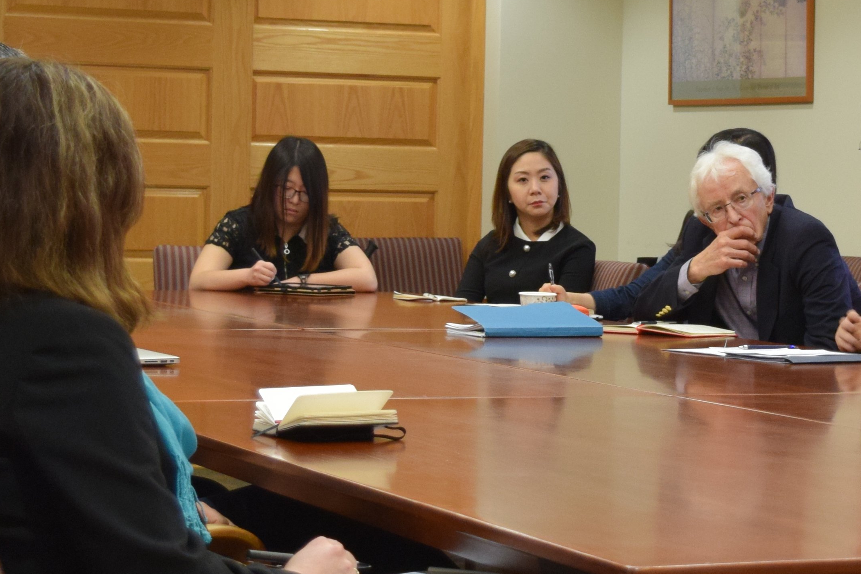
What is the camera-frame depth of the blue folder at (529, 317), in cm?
521.1
